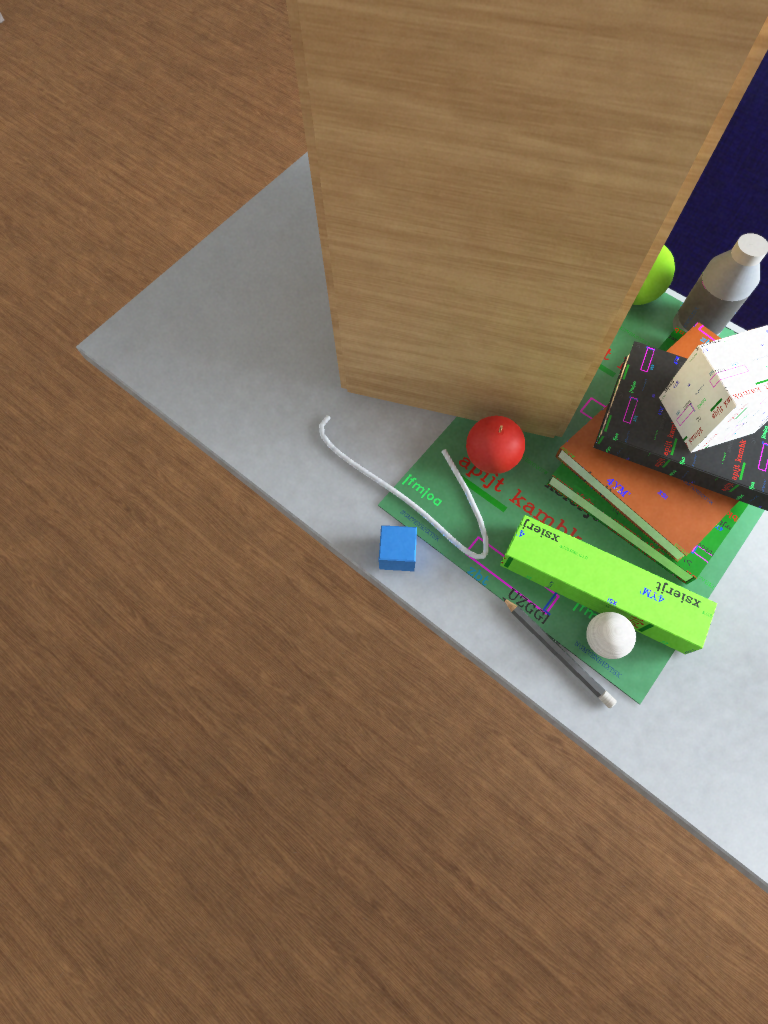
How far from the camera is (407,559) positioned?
577mm

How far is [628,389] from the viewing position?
0.60 m

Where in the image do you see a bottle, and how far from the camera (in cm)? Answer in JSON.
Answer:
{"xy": [723, 286], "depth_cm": 62.4}

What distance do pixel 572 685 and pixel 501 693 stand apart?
0.95m

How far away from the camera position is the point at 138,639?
5.032ft

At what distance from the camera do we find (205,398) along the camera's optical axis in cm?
68.9

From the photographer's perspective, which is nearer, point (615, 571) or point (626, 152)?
point (626, 152)

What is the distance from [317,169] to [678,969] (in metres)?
1.60

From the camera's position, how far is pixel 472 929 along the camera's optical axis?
1.29 meters

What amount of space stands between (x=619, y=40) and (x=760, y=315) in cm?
80.6

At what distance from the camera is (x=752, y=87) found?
0.74 meters

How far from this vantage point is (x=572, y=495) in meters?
0.62

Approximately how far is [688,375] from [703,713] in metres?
0.31

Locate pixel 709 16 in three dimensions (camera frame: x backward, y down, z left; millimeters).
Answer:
(-288, -237, -156)

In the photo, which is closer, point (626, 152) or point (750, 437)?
point (626, 152)

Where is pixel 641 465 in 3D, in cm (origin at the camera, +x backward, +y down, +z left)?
(-60.0, -4.6, -25.6)

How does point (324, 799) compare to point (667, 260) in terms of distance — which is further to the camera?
point (324, 799)

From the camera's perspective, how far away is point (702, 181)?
859 mm
